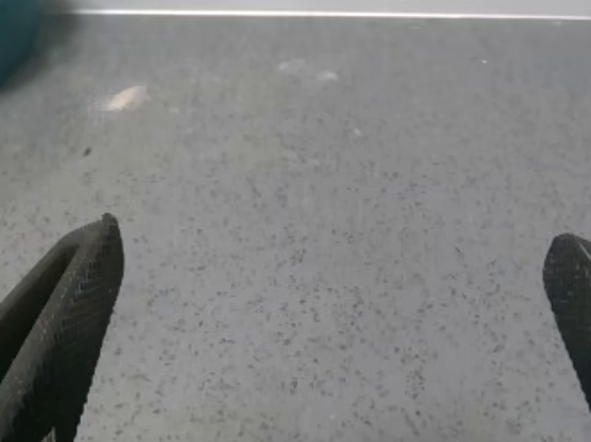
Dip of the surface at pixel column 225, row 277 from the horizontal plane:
0 deg
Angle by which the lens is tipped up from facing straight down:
49 deg
